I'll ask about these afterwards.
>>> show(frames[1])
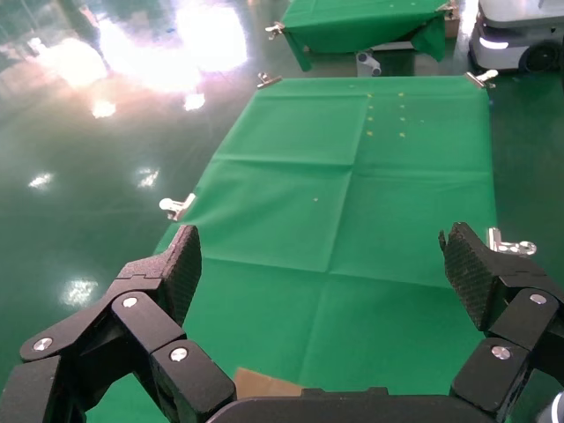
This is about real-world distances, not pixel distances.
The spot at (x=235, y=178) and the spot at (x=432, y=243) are 40.3 cm apart.
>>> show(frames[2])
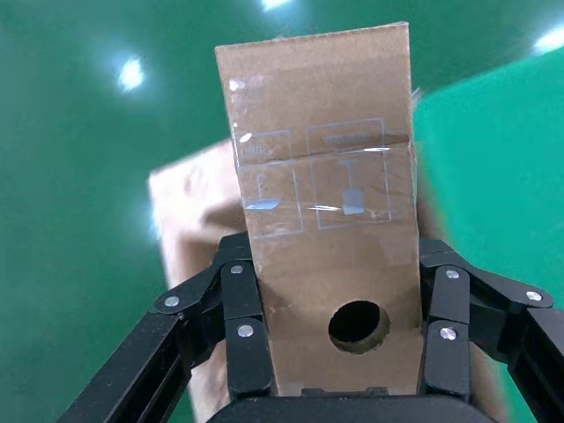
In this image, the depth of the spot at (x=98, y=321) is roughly 70.1 cm.
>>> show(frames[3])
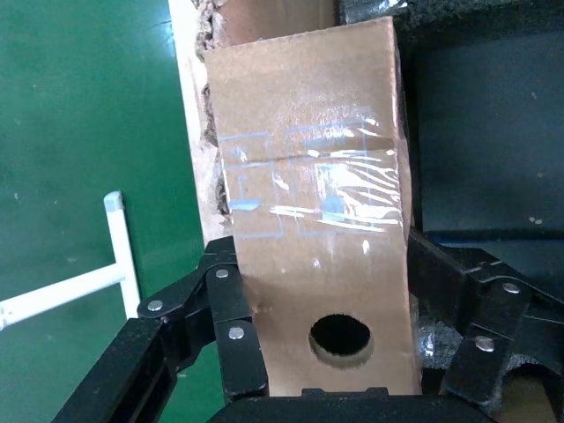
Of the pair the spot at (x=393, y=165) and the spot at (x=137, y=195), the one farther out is the spot at (x=137, y=195).
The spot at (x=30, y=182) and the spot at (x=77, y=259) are 11.7 cm apart.
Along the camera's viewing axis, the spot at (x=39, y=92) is 46.6 cm out.
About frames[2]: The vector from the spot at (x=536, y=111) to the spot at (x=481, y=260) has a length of 21.8 cm.
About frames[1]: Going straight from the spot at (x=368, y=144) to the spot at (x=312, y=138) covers 12.5 cm.
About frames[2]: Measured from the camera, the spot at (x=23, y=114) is 78.9 cm away.
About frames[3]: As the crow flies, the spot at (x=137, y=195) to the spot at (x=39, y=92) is 17.5 cm.
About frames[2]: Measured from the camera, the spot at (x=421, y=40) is 56.6 cm away.
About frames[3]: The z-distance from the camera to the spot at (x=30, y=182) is 50.9 cm.
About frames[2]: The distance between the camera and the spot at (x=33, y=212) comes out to 76.5 cm.
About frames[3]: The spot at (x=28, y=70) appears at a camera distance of 46.5 cm.
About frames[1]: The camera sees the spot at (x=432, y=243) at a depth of 62.7 cm.
